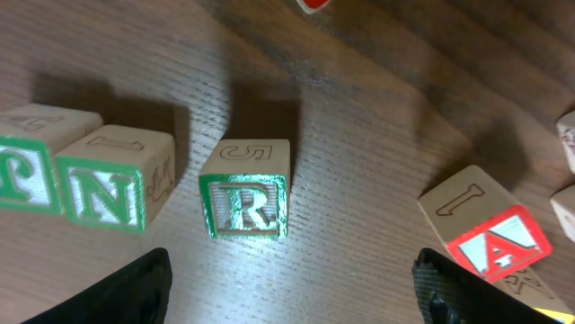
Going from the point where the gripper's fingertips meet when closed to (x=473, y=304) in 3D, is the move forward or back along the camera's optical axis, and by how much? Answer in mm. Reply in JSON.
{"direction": "back", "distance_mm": 29}

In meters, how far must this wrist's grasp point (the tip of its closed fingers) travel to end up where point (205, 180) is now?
0.039

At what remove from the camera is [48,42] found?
0.110 metres

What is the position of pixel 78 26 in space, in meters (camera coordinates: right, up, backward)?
(-0.078, 0.050, -0.107)

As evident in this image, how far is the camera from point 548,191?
13.1 centimetres

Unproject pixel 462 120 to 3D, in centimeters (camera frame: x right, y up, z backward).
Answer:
(7.0, 1.7, -11.8)

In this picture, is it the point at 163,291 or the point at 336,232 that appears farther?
the point at 336,232

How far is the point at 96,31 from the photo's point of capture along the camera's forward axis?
10.8 centimetres

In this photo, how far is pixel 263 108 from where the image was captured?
119 millimetres

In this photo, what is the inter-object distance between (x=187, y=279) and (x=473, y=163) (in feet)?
0.513

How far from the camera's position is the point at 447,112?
0.117 m

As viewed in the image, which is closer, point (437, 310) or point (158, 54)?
point (437, 310)

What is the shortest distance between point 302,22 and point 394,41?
0.035 m

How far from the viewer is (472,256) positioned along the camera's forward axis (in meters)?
0.110

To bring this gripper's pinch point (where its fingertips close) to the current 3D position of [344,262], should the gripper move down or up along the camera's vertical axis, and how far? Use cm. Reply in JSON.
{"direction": "down", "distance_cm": 1.9}

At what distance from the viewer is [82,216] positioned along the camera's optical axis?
0.106 metres

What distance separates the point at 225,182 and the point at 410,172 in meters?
0.081

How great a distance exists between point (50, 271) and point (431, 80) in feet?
0.710

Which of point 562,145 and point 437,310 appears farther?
point 562,145

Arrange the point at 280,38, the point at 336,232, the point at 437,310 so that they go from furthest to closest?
the point at 336,232, the point at 280,38, the point at 437,310

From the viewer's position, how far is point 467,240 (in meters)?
0.107

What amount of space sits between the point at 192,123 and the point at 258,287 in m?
0.099

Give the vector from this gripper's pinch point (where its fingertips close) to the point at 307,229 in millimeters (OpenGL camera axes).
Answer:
(10, 0, -50)

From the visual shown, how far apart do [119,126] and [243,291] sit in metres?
0.108

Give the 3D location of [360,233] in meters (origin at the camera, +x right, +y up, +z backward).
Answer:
(0.035, -0.035, -0.145)

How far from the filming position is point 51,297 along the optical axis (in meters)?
0.172

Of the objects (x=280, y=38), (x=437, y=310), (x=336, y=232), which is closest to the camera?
(x=437, y=310)
